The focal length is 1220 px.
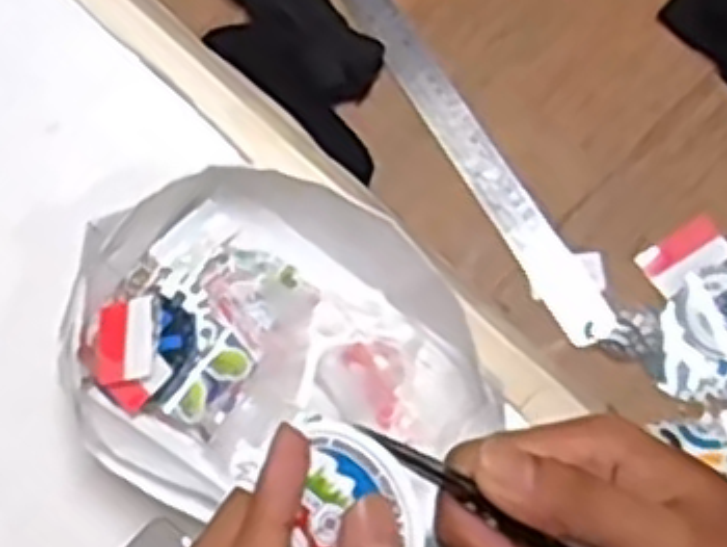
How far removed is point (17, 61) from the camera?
613mm

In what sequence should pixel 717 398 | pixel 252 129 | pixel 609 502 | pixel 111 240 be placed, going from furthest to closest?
pixel 717 398
pixel 252 129
pixel 111 240
pixel 609 502

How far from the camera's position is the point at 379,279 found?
582 mm

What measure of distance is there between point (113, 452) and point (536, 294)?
0.335 metres

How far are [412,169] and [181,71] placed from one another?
0.688ft

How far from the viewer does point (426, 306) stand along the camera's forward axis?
0.570 metres

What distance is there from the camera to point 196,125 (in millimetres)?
605

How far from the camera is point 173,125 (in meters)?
0.605

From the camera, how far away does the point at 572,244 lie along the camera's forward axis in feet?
2.554

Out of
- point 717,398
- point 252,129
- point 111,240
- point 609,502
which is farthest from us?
point 717,398

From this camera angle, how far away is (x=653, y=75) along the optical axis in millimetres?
791

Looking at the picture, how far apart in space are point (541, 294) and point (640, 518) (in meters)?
0.411

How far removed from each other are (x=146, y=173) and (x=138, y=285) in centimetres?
5.9

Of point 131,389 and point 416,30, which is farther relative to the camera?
point 416,30

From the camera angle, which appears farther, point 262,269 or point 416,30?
point 416,30

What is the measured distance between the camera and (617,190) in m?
0.787

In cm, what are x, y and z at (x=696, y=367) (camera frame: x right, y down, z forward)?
(20.4, 5.7, 74.8)

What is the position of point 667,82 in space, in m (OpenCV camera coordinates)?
(0.196, -0.123, 0.796)

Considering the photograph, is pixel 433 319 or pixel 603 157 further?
pixel 603 157

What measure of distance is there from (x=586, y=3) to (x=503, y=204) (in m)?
0.148

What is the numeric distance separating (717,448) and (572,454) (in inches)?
14.90

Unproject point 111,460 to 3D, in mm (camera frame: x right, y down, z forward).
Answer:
(-107, 79, 514)

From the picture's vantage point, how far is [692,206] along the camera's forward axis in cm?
78.1
